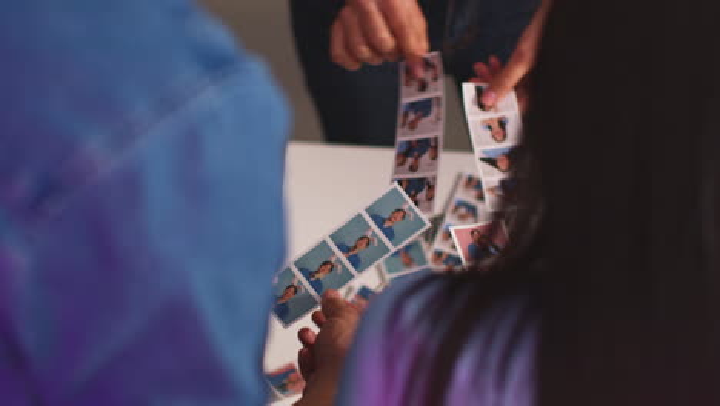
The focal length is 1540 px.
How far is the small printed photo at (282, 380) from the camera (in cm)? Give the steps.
Opposite edges: (270, 388), (300, 375)
Physical span ≈ 3.7 cm
Apparent span = √((300 - 270)² + (388 - 375)²) = 33 px
Depth = focal length · physical span / apparent span = 1540 · 3.7 / 33 = 172.7 cm
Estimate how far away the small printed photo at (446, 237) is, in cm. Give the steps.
Opposite edges: (446, 222), (446, 252)
Physical span ≈ 3.5 cm
Apparent span = 252 - 222 = 30 px
Depth = focal length · physical span / apparent span = 1540 · 3.5 / 30 = 179.7 cm
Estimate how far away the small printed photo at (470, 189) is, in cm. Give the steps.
Opposite edges: (471, 174), (471, 200)
Physical span ≈ 3.1 cm
Apparent span = 200 - 174 = 26 px
Depth = focal length · physical span / apparent span = 1540 · 3.1 / 26 = 183.6 cm
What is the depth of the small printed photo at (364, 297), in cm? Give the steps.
Opposite edges: (367, 285), (356, 304)
Physical span ≈ 2.5 cm
Apparent span = √((367 - 356)² + (304 - 285)²) = 22 px
Depth = focal length · physical span / apparent span = 1540 · 2.5 / 22 = 175.0 cm
